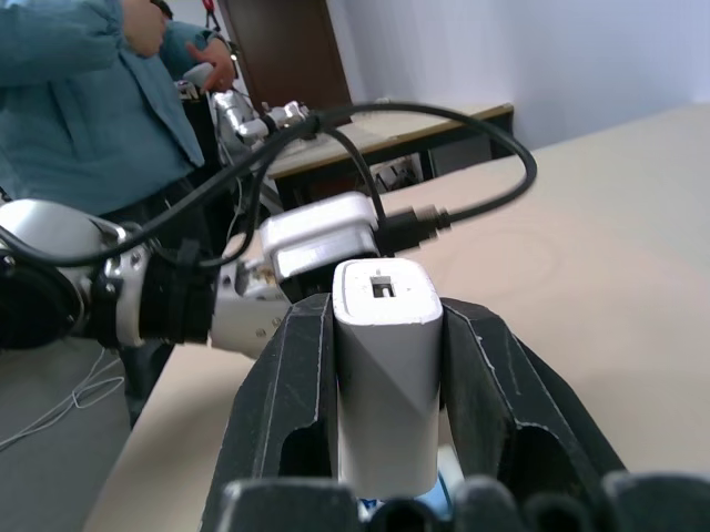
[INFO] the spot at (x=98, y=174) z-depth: 87.3 centimetres.
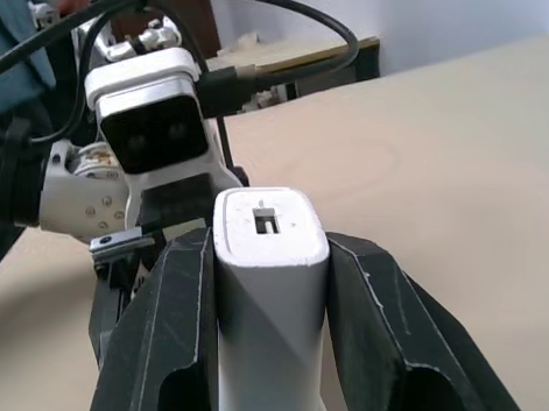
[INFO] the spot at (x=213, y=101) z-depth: 19.9 centimetres.
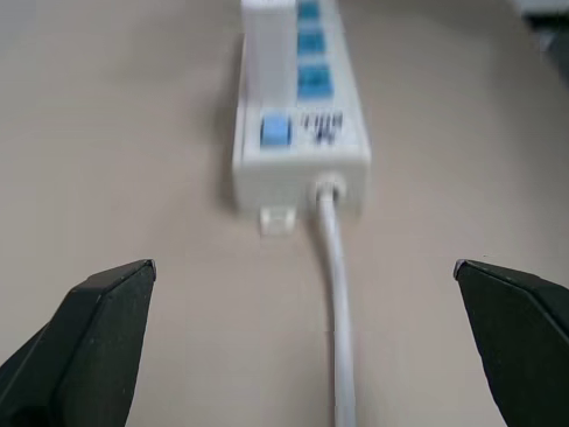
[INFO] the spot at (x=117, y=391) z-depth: 7.6 centimetres.
